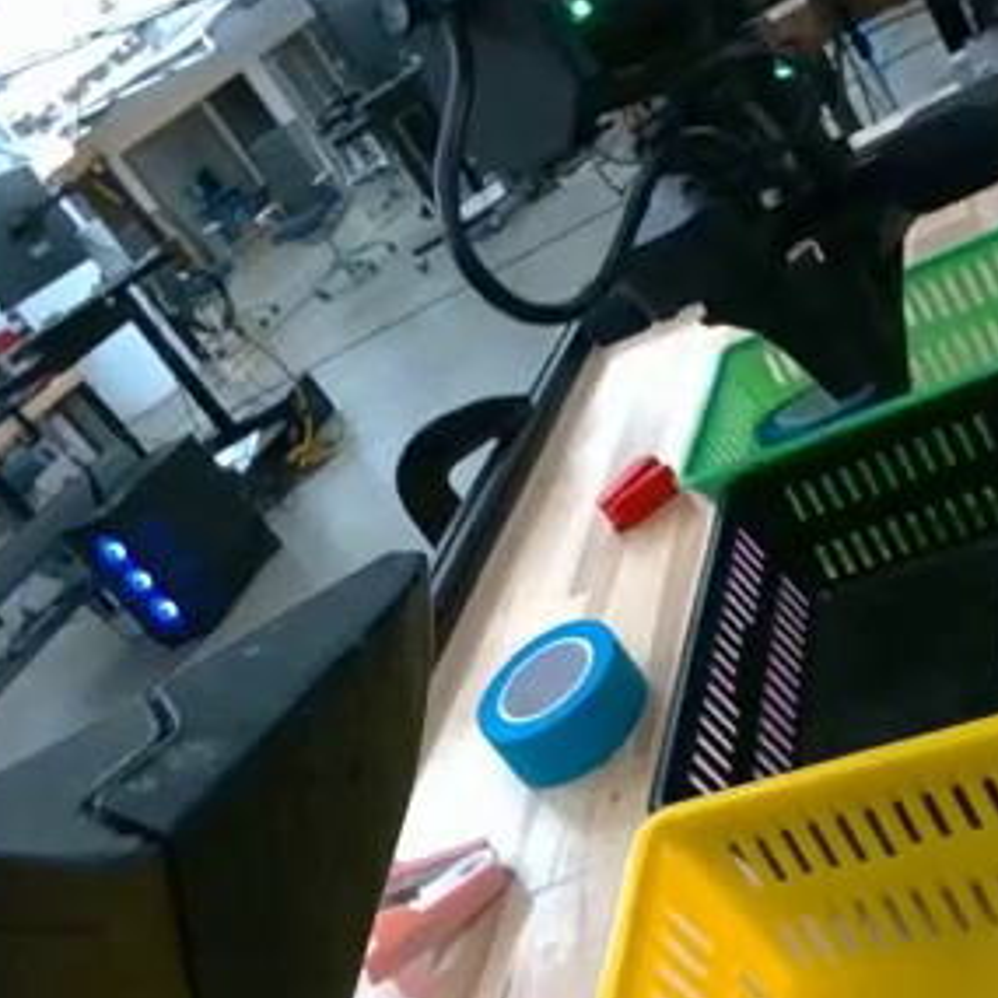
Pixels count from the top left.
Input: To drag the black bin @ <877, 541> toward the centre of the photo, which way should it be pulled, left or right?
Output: Left.
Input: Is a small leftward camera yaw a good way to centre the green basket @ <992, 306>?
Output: No.
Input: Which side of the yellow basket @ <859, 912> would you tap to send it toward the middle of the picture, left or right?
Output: Right.
